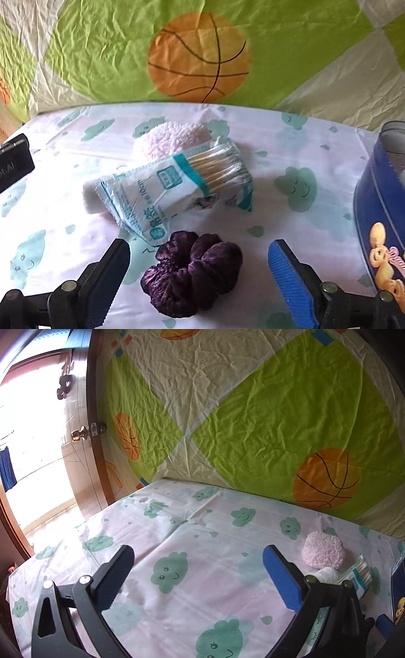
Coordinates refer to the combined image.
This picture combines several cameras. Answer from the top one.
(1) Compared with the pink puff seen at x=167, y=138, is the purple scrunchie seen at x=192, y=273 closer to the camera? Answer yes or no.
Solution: yes
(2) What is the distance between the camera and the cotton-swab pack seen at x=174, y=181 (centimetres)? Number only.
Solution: 15.1
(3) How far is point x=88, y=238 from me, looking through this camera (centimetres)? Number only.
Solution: 16.0
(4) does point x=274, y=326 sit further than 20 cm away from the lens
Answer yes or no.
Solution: no
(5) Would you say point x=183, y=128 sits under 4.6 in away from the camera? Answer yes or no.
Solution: no
